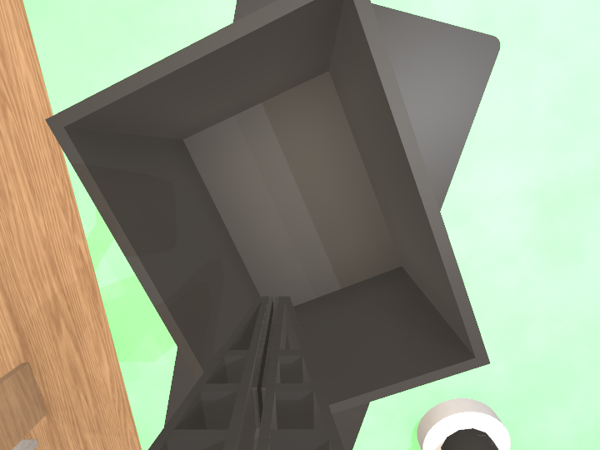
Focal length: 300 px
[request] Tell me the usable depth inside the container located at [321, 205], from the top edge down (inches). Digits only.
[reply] 5.1
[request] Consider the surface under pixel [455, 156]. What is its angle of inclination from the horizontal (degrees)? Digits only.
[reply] 1
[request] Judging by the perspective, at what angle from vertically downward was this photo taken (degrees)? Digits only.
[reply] 14
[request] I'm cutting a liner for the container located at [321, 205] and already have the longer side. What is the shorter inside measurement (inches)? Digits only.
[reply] 5.4
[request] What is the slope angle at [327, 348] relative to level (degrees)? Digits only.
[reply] 90
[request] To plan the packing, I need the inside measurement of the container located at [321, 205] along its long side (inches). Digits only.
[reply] 7.2
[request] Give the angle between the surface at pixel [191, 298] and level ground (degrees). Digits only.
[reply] 90
